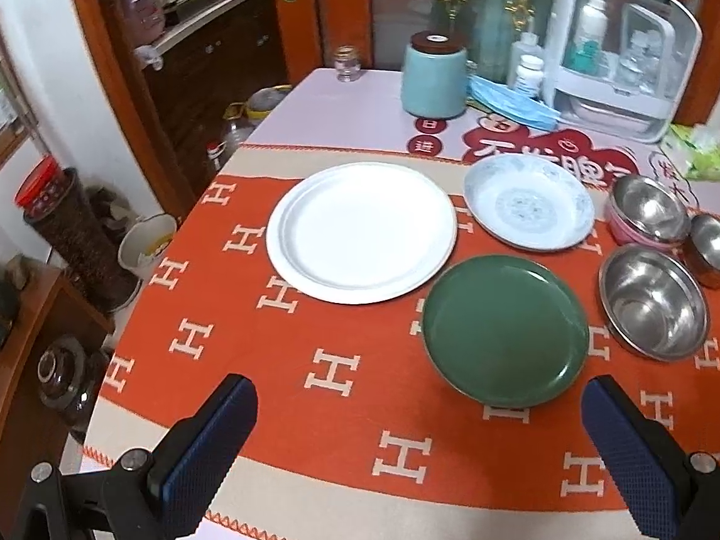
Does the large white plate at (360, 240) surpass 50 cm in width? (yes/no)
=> no
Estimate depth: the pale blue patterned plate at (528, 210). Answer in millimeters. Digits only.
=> 497
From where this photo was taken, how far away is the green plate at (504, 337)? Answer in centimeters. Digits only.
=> 38.7
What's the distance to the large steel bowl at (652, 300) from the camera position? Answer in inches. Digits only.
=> 16.2
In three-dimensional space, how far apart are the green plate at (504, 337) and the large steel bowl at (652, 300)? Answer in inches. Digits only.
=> 8.0
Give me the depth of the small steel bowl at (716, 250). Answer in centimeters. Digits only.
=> 42.7
